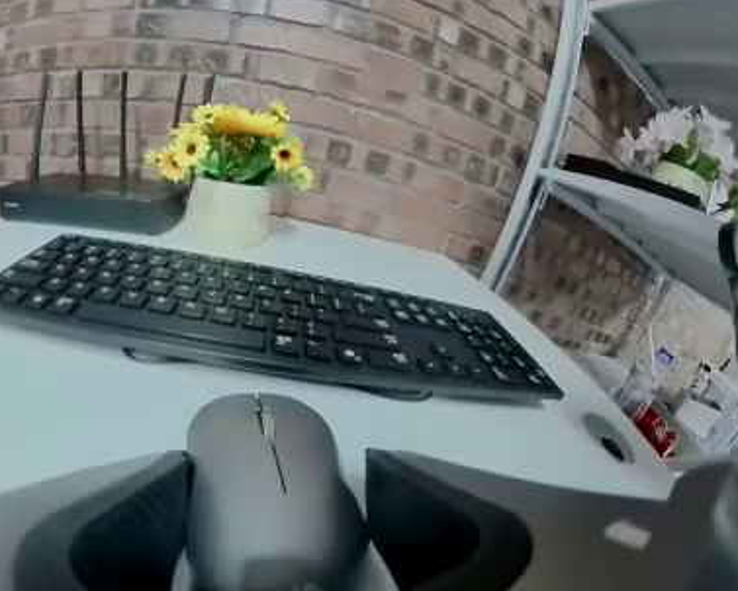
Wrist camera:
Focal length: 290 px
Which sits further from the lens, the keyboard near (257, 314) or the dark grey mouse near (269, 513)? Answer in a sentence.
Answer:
Seen from the camera, of the dark grey mouse near (269, 513) and the keyboard near (257, 314) the further one is the keyboard.
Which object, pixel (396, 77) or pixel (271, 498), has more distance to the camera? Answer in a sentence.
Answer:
Comparing pixel (396, 77) with pixel (271, 498), the object at greater depth is pixel (396, 77).
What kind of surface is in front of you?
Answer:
A white desk or tabletop
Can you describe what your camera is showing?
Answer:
My gripper is at a dark grey computer mouse on a white desk, with a black keyboard, a black router with antennas and a pot of yellow flowers behind it, and metal shelves to the right by a brick-patterned wall.
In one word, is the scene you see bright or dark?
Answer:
Bright
